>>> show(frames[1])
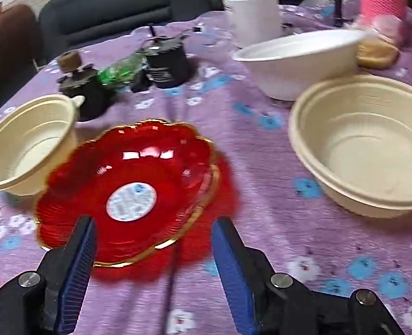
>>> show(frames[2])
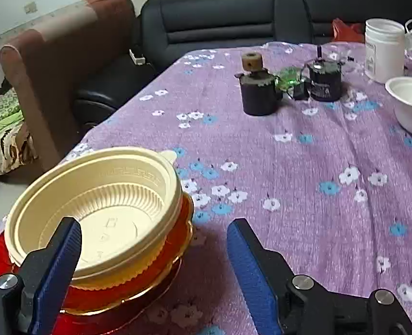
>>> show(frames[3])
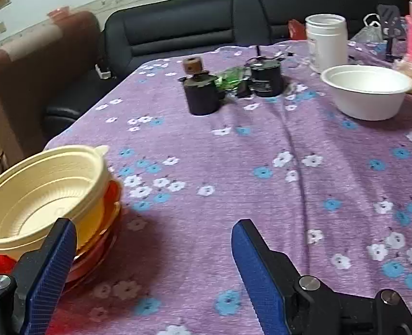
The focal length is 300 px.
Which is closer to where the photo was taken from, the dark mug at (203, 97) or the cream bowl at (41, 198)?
The cream bowl.
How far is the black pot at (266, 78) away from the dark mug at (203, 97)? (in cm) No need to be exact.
12 cm.
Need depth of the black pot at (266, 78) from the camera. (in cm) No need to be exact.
50 cm.
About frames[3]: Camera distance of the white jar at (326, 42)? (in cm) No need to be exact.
50 cm.
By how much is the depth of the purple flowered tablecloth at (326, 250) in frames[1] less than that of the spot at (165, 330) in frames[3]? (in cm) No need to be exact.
3 cm.
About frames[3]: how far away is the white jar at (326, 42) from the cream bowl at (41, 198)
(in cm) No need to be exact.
54 cm.
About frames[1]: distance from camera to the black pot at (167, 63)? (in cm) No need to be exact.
38 cm.
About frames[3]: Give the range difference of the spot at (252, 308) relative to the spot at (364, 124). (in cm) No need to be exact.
-16 cm.
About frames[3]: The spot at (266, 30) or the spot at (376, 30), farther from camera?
The spot at (266, 30).
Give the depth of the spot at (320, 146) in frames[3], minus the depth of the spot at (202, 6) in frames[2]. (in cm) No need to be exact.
-109 cm.
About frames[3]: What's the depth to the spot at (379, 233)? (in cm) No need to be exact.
25 cm.
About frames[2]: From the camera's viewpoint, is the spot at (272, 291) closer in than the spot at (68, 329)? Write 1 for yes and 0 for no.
1
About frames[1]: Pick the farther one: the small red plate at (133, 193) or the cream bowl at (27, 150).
The cream bowl.
